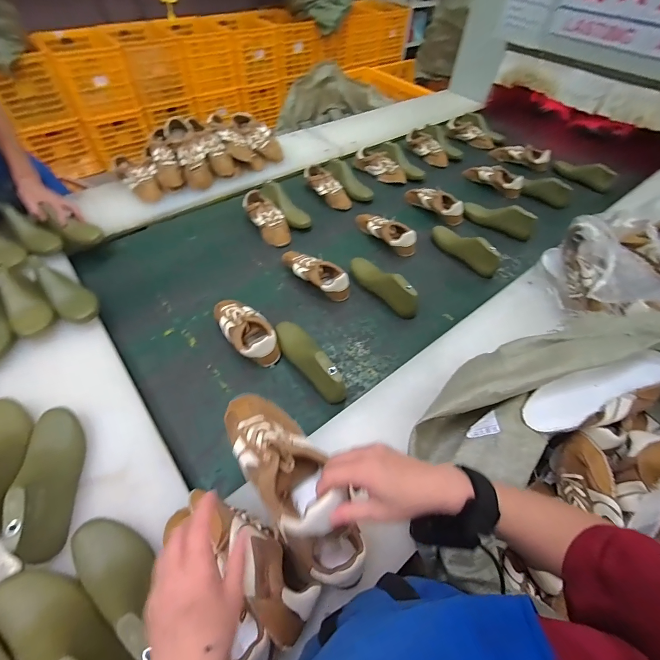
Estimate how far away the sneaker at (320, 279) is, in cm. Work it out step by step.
Edge pixels: (284, 253), (348, 297)
Real size across the line of sight ≈ 21.1 cm
Size in the image = √((348 - 284)² + (297 - 253)²) = 78 px
Focal length ≈ 340 px
Distance = focal length × real size / size in the image = 340 × 21.1 / 78 = 92.0 cm
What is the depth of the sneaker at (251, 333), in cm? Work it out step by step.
Edge pixels: (221, 301), (276, 363)
Real size across the line of sight ≈ 19.4 cm
Size in the image = √((276 - 221)² + (363 - 301)²) = 83 px
Distance = focal length × real size / size in the image = 340 × 19.4 / 83 = 79.5 cm
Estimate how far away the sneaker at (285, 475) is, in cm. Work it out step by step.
Edge pixels: (237, 396), (328, 534)
Real size across the line of sight ≈ 20.3 cm
Size in the image = √((328 - 237)² + (534 - 396)²) = 165 px
Distance = focal length × real size / size in the image = 340 × 20.3 / 165 = 41.8 cm
